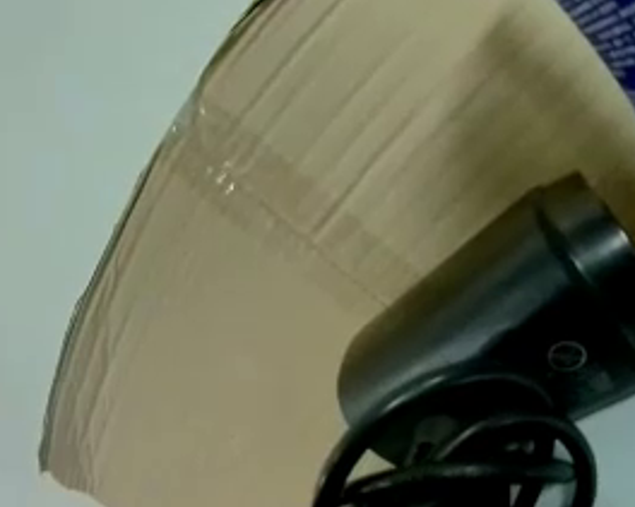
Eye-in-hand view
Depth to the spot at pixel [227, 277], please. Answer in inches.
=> 7.0 in
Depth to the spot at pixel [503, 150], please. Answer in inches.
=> 5.5 in
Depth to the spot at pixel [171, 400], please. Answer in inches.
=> 8.0 in
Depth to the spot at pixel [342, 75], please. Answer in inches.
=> 6.0 in
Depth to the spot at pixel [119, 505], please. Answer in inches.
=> 9.6 in
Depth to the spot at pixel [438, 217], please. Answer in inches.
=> 5.9 in
